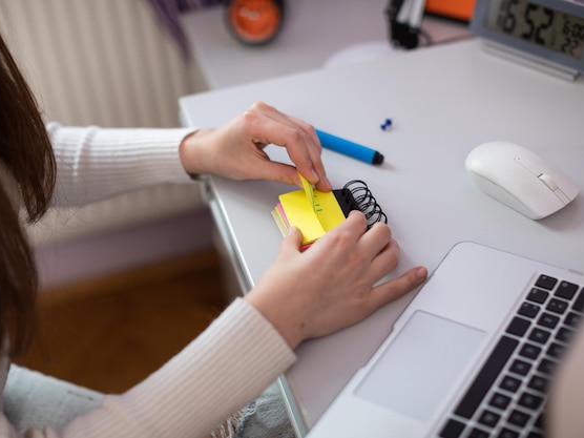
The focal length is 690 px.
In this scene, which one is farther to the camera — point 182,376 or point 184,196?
point 184,196

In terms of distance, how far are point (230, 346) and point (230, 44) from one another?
2.48 feet

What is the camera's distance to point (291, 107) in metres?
0.90

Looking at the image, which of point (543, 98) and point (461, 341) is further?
point (543, 98)

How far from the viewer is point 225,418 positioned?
635 millimetres

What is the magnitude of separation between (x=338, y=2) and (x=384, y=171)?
0.66m

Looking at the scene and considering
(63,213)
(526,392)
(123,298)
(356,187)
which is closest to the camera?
(526,392)

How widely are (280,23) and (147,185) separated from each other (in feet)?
1.48

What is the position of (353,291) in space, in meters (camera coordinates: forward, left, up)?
(0.64, -0.06, -0.07)

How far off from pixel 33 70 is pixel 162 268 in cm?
62

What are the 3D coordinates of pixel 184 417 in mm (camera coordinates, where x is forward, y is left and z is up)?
(616, 96, -176)

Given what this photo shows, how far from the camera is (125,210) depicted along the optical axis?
1.64 m

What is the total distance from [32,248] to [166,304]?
1.06 m

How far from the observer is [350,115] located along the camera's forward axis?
883 millimetres

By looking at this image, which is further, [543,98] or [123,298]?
[123,298]

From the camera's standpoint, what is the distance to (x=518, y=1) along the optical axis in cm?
92

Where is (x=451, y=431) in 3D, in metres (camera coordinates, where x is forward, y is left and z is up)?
(0.52, -0.12, -0.16)

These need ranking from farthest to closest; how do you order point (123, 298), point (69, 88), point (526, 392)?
1. point (123, 298)
2. point (69, 88)
3. point (526, 392)

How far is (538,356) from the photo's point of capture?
22.2 inches

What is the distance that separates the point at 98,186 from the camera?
36.5 inches

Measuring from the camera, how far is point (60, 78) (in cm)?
141

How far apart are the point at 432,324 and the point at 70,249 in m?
1.26

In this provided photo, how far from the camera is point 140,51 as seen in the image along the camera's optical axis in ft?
4.76
